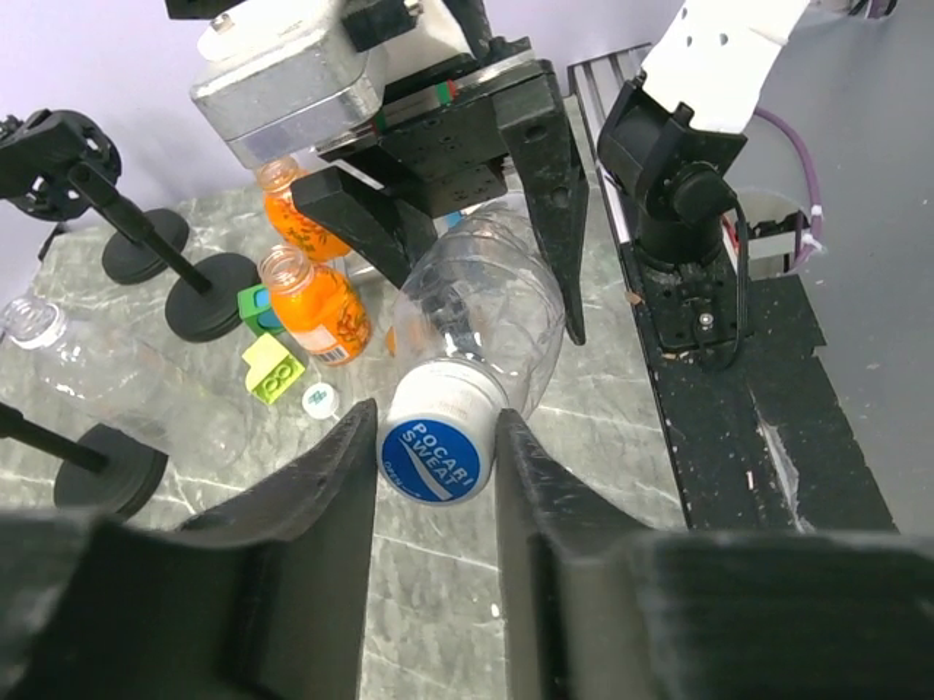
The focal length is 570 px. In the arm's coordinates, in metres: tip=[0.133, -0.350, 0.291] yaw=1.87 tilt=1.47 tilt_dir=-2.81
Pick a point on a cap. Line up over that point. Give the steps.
Cap: pixel (440, 426)
Spot straight below the gripper: (442, 421)
Offset right in the picture ≈ 0.005 m
Offset up in the picture ≈ -0.009 m
Picture right, in the arm's axes = (cos(yaw), sin(yaw)) = (cos(1.87), sin(1.87)) = (-0.295, 0.956)
Picture up, in the arm's axes = (-sin(yaw), cos(yaw)) = (-0.956, -0.295)
Move = offset right · picture right + offset up · picture up = 0.005 · (-0.295, 0.956) + (-0.009) · (-0.956, -0.295) = (0.007, 0.007) m
New position = tip + move = (0.133, -0.350) + (0.007, 0.007) = (0.140, -0.343) m
Distance to move = √(0.007² + 0.007²) = 0.010 m
Already lined up (within 0.02 m)? 0.010 < 0.02, so yes
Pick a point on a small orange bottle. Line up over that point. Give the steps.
Small orange bottle: pixel (313, 298)
Spot straight below the gripper: (442, 421)
Offset right in the picture ≈ -0.177 m
Offset up in the picture ≈ 0.220 m
Picture right, in the arm's axes = (cos(yaw), sin(yaw)) = (cos(1.87), sin(1.87)) = (-0.295, 0.956)
Picture up, in the arm's axes = (-sin(yaw), cos(yaw)) = (-0.956, -0.295)
Move = offset right · picture right + offset up · picture up = -0.177 · (-0.295, 0.956) + 0.220 · (-0.956, -0.295) = (-0.158, -0.234) m
New position = tip + move = (0.133, -0.350) + (-0.158, -0.234) = (-0.025, -0.584) m
Distance to move = √((-0.158)² + (-0.234)²) = 0.282 m
Already lined up (within 0.02 m)? 0.282 ≥ 0.02, so no
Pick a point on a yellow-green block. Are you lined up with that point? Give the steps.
Yellow-green block: pixel (273, 372)
Spot straight below the gripper: (442, 421)
Offset right in the picture ≈ -0.244 m
Offset up in the picture ≈ 0.195 m
Picture right, in the arm's axes = (cos(yaw), sin(yaw)) = (cos(1.87), sin(1.87)) = (-0.295, 0.956)
Picture up, in the arm's axes = (-sin(yaw), cos(yaw)) = (-0.956, -0.295)
Move = offset right · picture right + offset up · picture up = -0.244 · (-0.295, 0.956) + 0.195 · (-0.956, -0.295) = (-0.114, -0.291) m
New position = tip + move = (0.133, -0.350) + (-0.114, -0.291) = (0.019, -0.641) m
Distance to move = √((-0.114)² + (-0.291)²) = 0.313 m
Lined up (within 0.02 m)? 0.313 ≥ 0.02, so no
